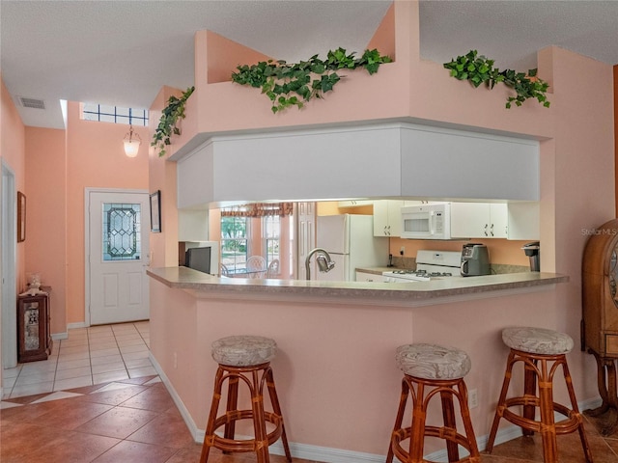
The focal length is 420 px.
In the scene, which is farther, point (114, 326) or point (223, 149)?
point (114, 326)

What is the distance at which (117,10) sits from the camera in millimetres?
2592

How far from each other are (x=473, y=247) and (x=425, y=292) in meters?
2.11

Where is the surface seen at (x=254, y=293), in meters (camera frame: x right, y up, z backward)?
(-0.33, -0.37, -2.52)

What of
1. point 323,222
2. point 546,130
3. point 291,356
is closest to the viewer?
point 291,356

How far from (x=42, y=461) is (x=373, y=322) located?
210 cm

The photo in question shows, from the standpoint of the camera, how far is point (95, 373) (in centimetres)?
399

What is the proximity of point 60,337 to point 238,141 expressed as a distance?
414 cm

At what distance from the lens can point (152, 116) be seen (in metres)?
4.24

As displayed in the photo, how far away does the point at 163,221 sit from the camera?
3869mm

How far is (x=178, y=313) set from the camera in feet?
10.4

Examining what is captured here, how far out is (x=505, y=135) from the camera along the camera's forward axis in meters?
2.88

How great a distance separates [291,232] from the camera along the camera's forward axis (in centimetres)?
893

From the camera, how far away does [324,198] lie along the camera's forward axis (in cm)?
269

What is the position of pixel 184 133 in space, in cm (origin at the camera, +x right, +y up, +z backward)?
(-92, 73, -312)

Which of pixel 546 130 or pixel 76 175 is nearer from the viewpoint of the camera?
pixel 546 130

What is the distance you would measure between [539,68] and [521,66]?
34cm

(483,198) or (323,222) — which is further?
(323,222)

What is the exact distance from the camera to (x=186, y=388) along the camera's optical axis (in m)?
2.97

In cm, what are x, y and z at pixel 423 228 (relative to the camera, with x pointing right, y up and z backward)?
(123, 4, -453)

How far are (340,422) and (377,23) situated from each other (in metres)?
2.58

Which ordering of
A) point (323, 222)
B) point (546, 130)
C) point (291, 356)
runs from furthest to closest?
point (323, 222), point (546, 130), point (291, 356)

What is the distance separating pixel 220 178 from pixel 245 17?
3.47 feet
